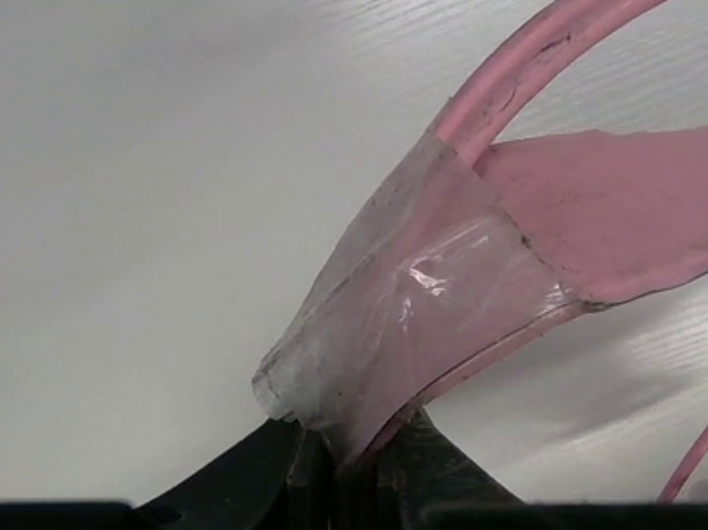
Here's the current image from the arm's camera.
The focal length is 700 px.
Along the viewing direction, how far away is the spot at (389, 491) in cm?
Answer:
8.8 cm.
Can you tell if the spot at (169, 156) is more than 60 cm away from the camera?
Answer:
No.
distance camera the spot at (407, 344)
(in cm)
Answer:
10.9 cm.
